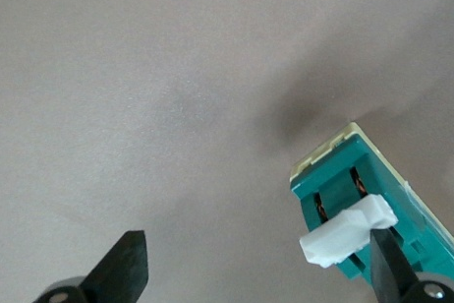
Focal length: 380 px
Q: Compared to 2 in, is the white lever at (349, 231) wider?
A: Nope.
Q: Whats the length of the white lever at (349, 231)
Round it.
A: 4 cm.
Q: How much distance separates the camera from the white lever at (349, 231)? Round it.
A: Depth: 15 cm.
